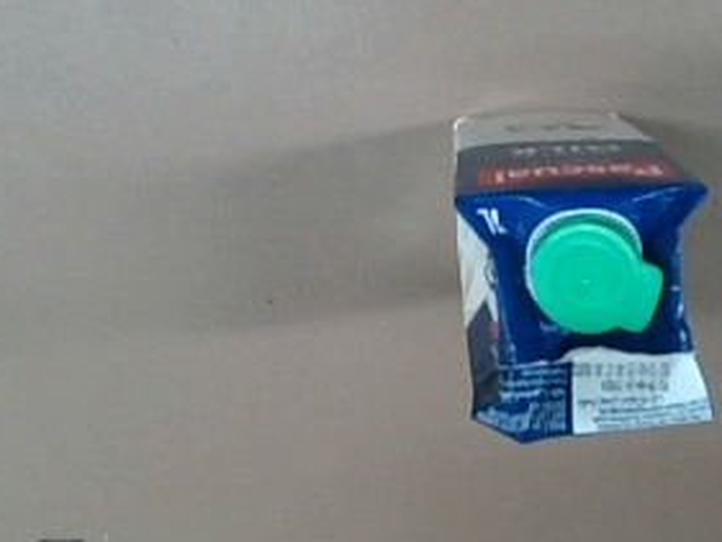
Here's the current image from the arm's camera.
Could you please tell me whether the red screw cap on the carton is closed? It's closed, but the cap is green.
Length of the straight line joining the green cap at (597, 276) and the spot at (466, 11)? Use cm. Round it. 22 cm
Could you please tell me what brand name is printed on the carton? Pascual
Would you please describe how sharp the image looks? Somewhat blurry and low resolution
